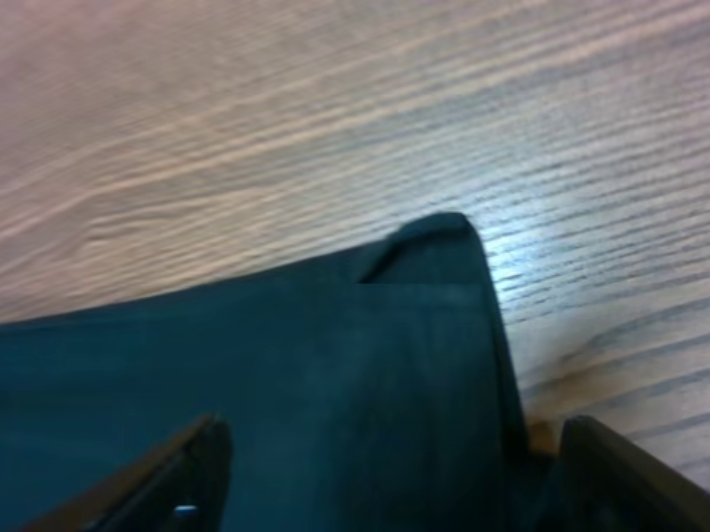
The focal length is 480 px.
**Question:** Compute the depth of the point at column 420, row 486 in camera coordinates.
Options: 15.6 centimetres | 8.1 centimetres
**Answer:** 15.6 centimetres

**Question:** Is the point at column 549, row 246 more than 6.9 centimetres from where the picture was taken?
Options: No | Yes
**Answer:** Yes

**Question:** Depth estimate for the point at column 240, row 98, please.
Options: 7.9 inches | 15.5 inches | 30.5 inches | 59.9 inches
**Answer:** 7.9 inches

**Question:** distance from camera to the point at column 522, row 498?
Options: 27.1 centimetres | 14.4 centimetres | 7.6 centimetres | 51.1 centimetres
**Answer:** 14.4 centimetres

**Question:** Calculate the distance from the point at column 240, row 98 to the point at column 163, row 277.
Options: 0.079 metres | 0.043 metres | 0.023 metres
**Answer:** 0.079 metres

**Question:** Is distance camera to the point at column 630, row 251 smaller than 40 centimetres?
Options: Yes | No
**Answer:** Yes

